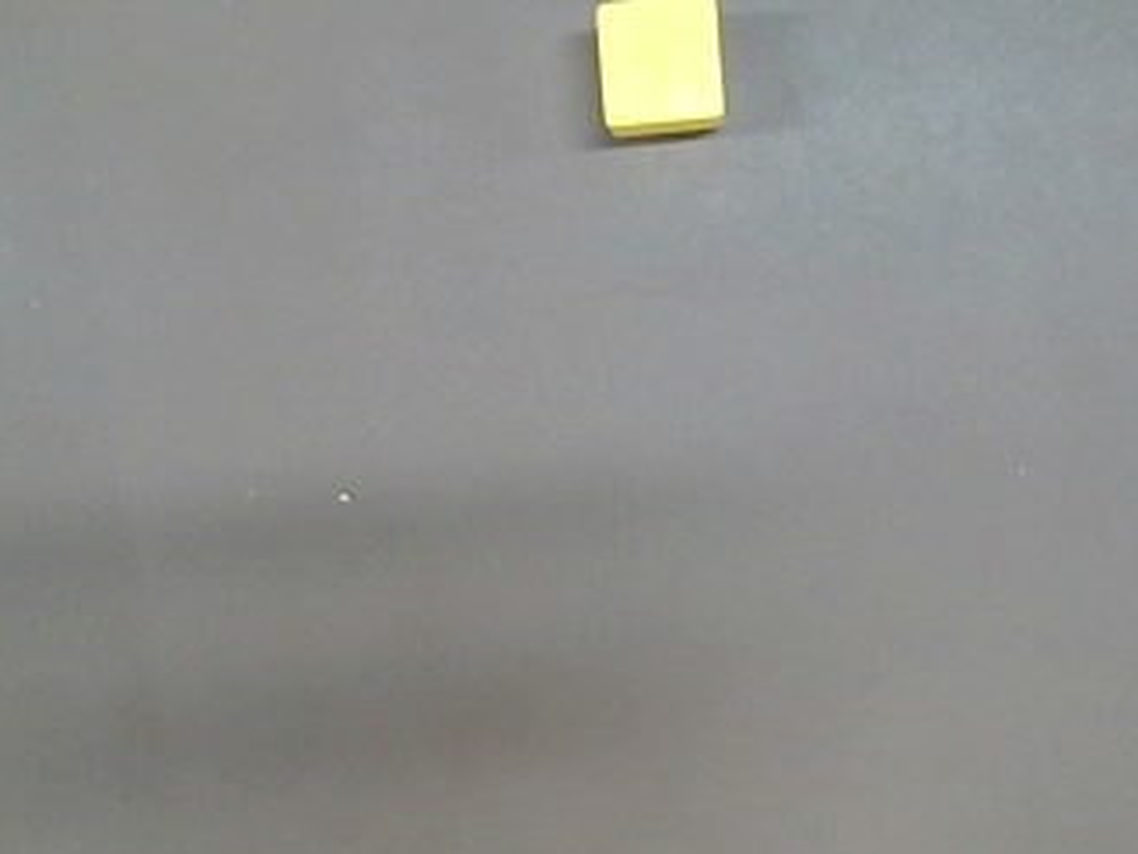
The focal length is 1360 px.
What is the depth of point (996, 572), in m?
0.625
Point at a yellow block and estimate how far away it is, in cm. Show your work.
Pixel: (656, 47)
Opposite edges: (600, 71), (719, 60)
Size in pixels = √((719 − 600)² + (71 − 60)²) = 120 px
Real size ≈ 4.9 cm
Distance from the camera = focal length × real size / size in pixels = 1360 × 4.9 / 120 = 55.5 cm
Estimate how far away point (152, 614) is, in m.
0.652
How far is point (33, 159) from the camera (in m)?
0.620
